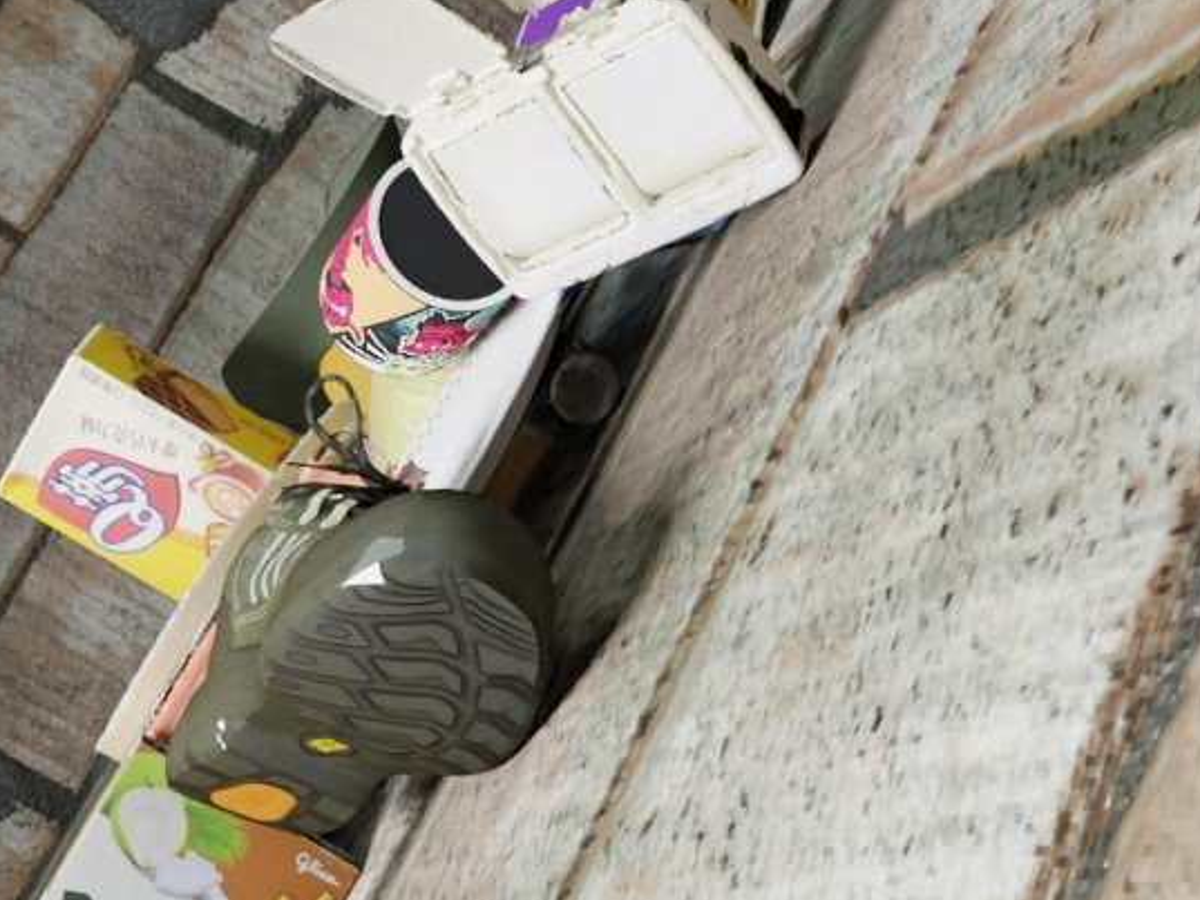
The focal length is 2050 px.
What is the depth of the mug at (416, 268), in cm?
100.2
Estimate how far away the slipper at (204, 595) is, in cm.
109.5
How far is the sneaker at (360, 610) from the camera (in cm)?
74.2
